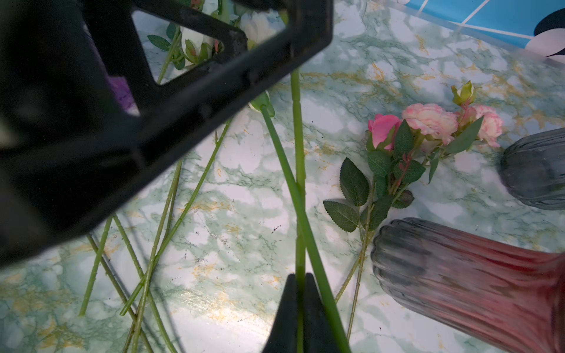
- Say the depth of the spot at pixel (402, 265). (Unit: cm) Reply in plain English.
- From the viewpoint of this photo, the spot at pixel (402, 265) is 21.1 centimetres away.
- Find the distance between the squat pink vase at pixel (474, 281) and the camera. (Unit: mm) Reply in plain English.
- The z-distance from the camera to the squat pink vase at pixel (474, 281) is 142 millimetres.
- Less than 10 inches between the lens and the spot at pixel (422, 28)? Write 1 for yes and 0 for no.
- 0
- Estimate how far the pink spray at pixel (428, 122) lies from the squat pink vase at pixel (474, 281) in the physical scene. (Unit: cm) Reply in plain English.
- The 3D distance between the squat pink vase at pixel (474, 281) and the pink spray at pixel (428, 122) comes to 19.3 centimetres.
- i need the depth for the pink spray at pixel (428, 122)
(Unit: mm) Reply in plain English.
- The distance from the camera to the pink spray at pixel (428, 122) is 268 millimetres.
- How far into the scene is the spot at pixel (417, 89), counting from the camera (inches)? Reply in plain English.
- In camera coordinates, the spot at pixel (417, 89) has a depth of 13.5 inches.
